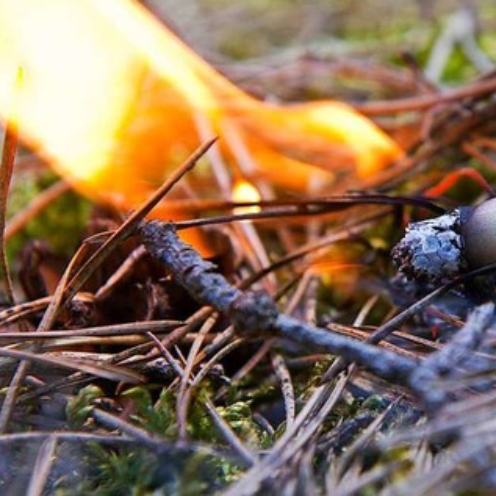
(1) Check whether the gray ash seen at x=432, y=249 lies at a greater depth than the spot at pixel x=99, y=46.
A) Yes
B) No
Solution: B)
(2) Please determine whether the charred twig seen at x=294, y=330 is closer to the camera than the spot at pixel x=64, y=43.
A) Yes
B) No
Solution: A)
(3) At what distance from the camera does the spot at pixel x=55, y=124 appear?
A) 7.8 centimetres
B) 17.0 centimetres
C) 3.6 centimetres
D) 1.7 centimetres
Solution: B)
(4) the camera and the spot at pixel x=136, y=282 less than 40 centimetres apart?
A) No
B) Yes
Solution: B)
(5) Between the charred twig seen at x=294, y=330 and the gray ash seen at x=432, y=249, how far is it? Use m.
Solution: 0.019 metres.
